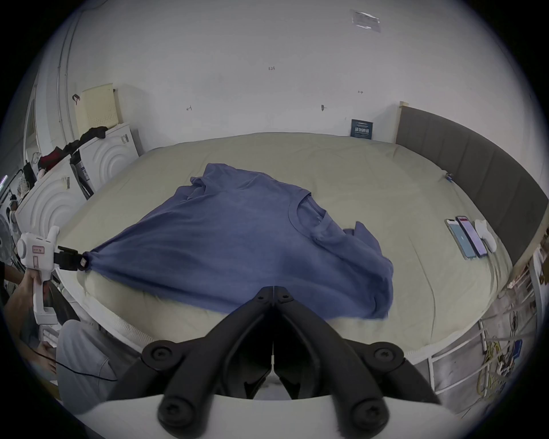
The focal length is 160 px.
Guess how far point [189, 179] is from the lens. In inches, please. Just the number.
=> 20.0
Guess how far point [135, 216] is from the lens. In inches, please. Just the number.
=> 14.8
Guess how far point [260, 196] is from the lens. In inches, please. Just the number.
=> 15.7
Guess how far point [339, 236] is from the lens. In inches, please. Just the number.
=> 9.6
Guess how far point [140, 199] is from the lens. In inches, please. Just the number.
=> 17.5
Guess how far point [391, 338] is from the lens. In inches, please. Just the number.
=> 5.9
